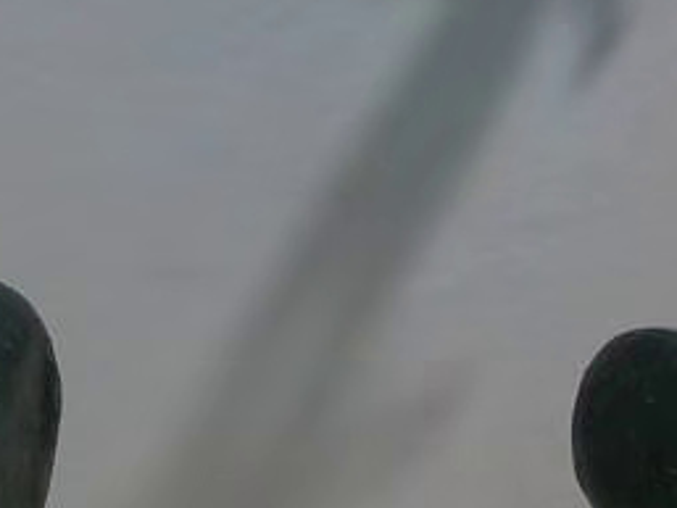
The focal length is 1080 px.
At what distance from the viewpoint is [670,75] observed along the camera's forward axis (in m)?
0.337

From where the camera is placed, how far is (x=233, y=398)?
35.7 cm

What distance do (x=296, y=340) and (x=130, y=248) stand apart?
69mm

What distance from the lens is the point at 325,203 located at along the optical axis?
1.062 feet

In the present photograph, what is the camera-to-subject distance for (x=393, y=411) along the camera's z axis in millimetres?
384

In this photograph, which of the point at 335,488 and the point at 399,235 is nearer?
the point at 399,235

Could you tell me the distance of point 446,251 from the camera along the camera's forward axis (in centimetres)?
34.9

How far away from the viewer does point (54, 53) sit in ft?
0.884

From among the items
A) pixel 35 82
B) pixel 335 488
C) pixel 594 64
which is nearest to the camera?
pixel 35 82

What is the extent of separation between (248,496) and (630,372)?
0.993 feet

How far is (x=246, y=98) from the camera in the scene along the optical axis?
0.296 metres

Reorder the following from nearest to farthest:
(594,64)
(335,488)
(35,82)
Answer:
1. (35,82)
2. (594,64)
3. (335,488)

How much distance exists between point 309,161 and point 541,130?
0.074m

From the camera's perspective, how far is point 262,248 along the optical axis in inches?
12.82

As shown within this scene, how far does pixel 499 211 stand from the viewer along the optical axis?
347 millimetres

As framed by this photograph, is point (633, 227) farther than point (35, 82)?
Yes

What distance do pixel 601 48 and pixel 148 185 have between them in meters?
0.139

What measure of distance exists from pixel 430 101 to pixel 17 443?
0.244m

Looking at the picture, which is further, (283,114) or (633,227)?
(633,227)

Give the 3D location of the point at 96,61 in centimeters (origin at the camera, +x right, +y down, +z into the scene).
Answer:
(-6.2, -4.9, 27.4)

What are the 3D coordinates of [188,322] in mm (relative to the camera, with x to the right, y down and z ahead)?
(-47, 22, 332)

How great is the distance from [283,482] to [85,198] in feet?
0.472

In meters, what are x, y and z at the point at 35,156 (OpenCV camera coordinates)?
(-0.081, -0.026, 0.283)
